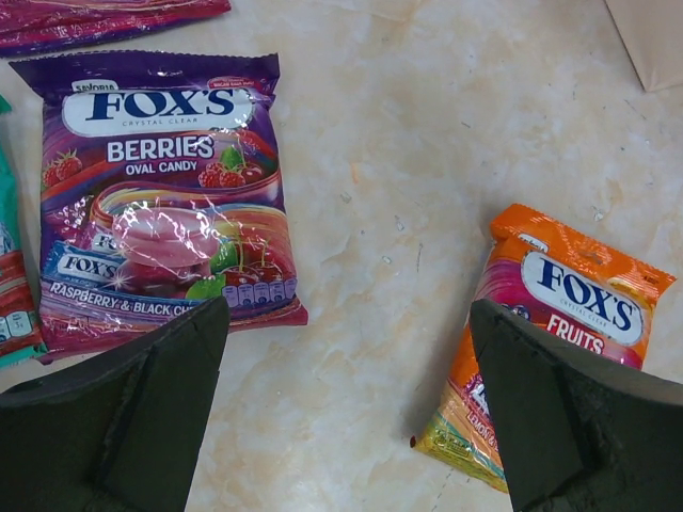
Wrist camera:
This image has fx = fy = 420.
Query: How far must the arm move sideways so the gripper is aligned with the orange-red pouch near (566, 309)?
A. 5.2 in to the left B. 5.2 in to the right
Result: B
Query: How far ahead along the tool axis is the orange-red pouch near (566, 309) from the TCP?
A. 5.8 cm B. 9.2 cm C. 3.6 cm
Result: A
